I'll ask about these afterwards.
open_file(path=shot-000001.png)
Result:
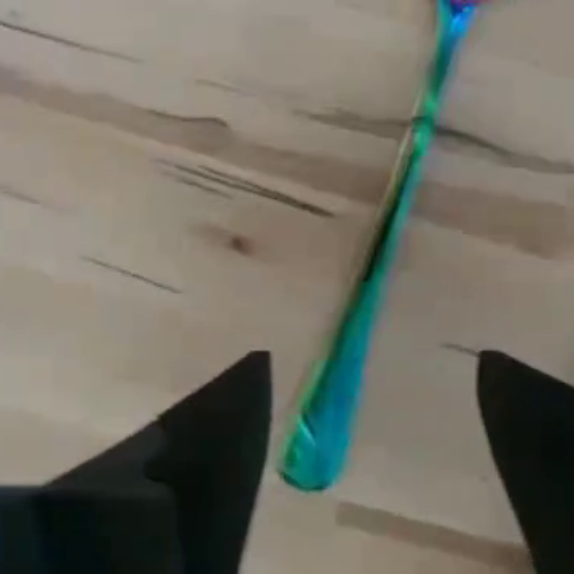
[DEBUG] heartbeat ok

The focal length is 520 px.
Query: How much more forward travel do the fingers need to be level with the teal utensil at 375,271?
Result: 38 mm
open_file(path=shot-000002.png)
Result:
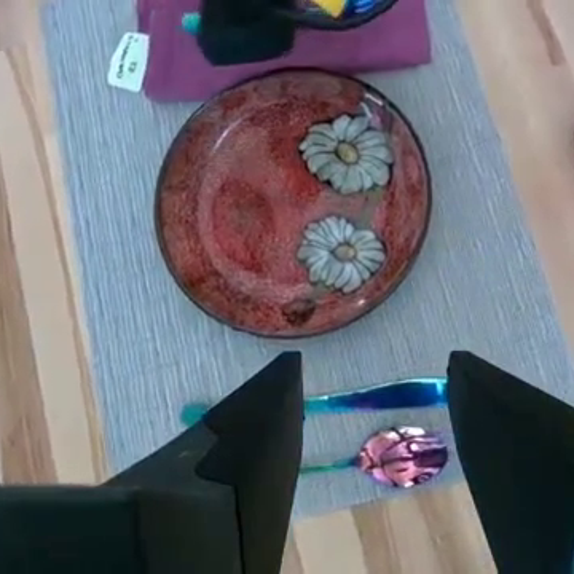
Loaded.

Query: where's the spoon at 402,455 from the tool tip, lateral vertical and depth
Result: right: 41 mm, down: 185 mm, forward: 208 mm
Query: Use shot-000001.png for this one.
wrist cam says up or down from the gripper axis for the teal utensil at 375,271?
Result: up
